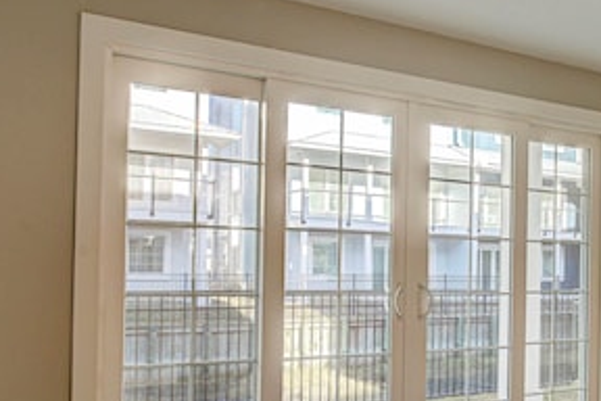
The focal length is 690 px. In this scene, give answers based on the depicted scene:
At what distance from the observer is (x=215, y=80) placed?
333 cm

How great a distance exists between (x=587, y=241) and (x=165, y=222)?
256cm

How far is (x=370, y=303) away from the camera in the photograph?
3499 mm

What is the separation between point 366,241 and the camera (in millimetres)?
3506

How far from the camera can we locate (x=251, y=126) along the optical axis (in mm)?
3370

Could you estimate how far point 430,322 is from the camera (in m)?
3.62

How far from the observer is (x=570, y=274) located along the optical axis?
4.06 meters

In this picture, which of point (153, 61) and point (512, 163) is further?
point (512, 163)

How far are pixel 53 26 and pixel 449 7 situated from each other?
172 centimetres

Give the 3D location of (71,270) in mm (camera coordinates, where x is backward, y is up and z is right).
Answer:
(-3000, -294, -893)

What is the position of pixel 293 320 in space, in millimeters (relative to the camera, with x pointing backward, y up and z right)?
(-3334, -580, -25)

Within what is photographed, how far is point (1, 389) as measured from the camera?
289cm

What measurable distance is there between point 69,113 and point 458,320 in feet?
7.00

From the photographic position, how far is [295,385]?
3317 millimetres

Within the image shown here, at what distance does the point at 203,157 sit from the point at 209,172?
0.23 feet

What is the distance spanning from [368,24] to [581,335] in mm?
2296

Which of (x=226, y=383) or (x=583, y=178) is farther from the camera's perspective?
(x=583, y=178)

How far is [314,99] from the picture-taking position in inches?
136

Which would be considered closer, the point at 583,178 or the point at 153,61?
the point at 153,61

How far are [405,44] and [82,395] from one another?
2265 millimetres

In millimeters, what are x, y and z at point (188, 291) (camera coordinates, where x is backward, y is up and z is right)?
(-3211, -414, -479)
